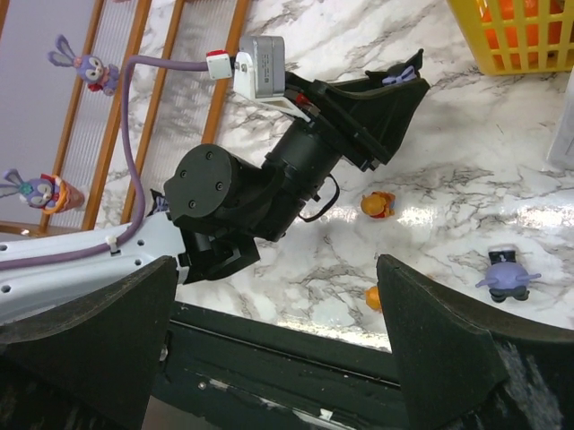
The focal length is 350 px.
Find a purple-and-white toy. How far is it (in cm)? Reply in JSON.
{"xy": [507, 278], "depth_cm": 32.0}
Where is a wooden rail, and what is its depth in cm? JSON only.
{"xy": [218, 102], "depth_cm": 57.1}
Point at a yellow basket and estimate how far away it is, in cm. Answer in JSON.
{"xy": [515, 36], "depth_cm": 29.1}
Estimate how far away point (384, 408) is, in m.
0.40
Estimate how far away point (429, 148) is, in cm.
40.8
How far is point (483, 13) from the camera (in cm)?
27.6
